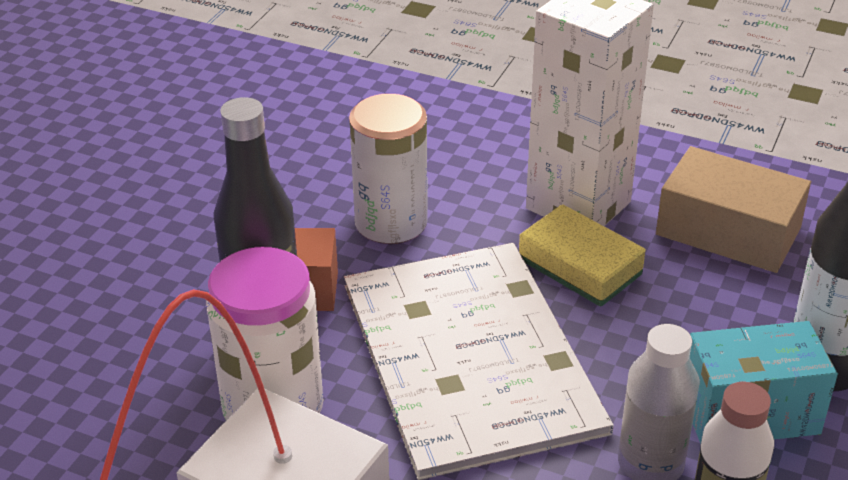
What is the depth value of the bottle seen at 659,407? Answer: 0.922 meters
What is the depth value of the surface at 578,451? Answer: 1.000 meters
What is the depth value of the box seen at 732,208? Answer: 1.140 meters
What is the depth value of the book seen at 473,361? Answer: 1.059 meters
